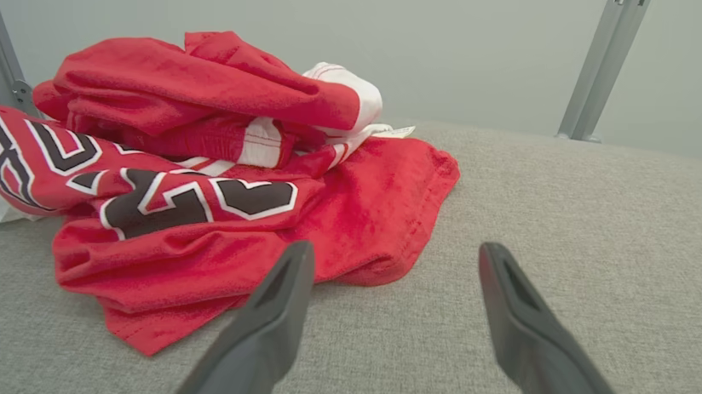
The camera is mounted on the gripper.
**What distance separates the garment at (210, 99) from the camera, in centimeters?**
It's 20.8 cm away.

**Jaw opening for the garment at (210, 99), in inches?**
Best guess: 2.6 in.

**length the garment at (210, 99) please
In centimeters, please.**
around 17.6 cm

